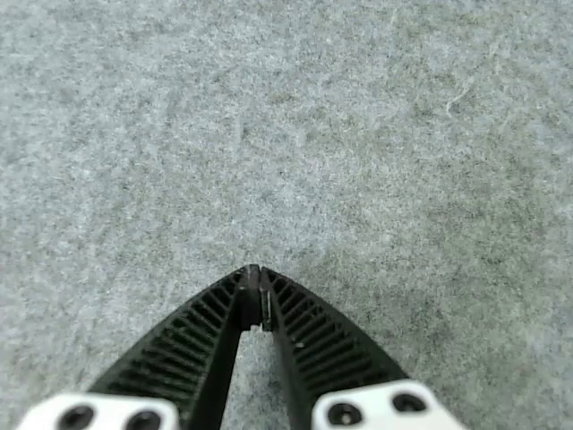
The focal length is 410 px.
Q: Please tell me the depth of pixel (51, 181) as seen from the camera. Give it in cm. A rough figure will do.
A: 16 centimetres.
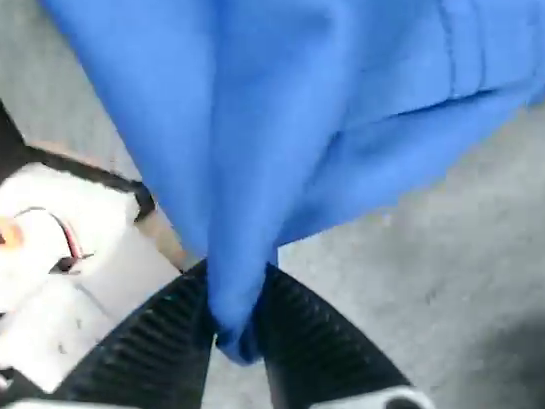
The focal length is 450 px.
Q: Please tell me the depth of pixel (500, 212) as seen from the camera. Give it in cm. A rough figure will do.
A: 19 centimetres.
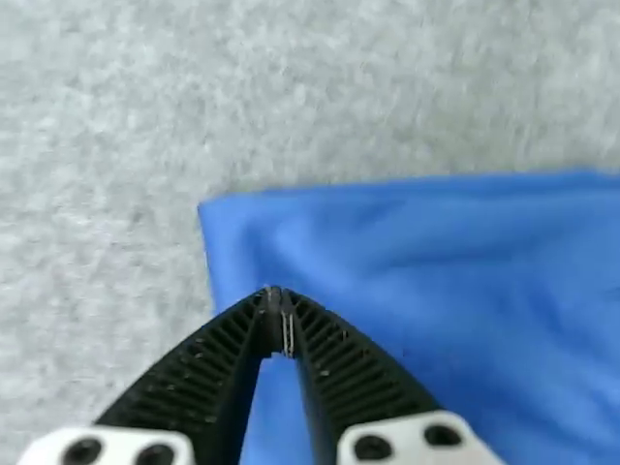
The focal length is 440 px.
Q: Please tell me the depth of pixel (21, 310) as seen from the camera. Give it in cm. A rough figure will do.
A: 18 centimetres.
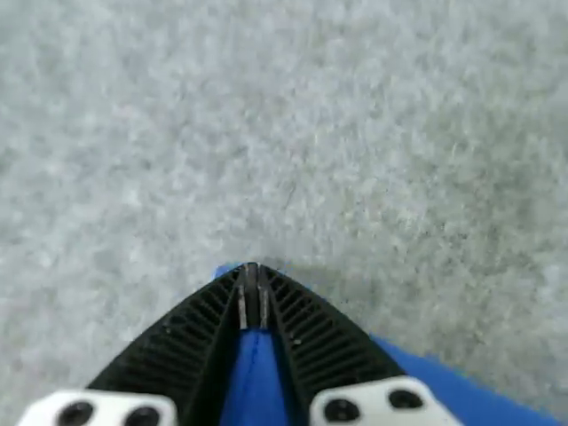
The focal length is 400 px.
Q: Please tell me the depth of pixel (307, 409) as seen from the camera. Give it in cm. A rough figure will do.
A: 8 centimetres.
